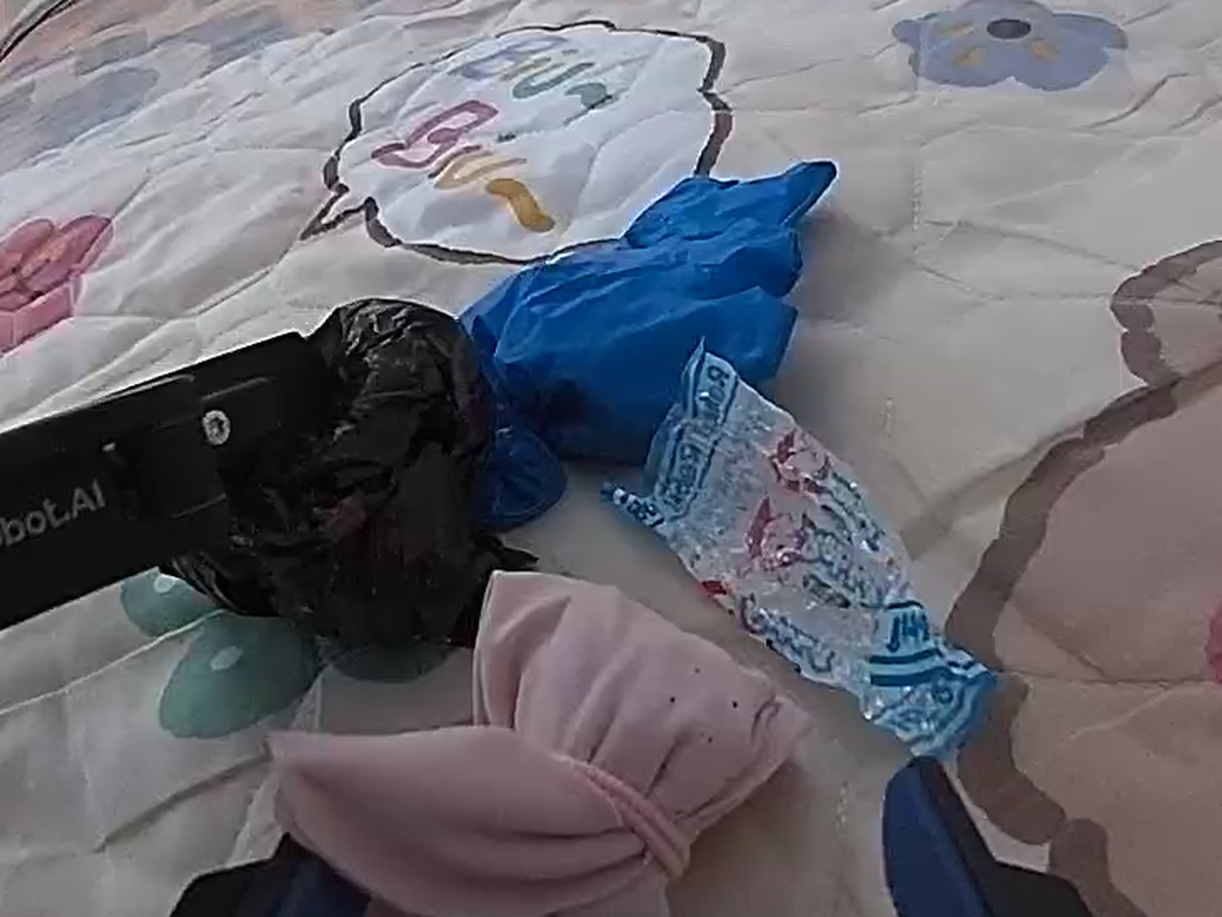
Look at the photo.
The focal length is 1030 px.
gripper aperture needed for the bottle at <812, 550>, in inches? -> Around 1.2 in
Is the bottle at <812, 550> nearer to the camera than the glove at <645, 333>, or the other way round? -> The bottle
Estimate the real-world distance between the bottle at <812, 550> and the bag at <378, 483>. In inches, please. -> Around 2.8 in
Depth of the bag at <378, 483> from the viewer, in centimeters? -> Around 16.2 cm
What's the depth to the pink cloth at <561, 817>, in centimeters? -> Around 11.8 cm
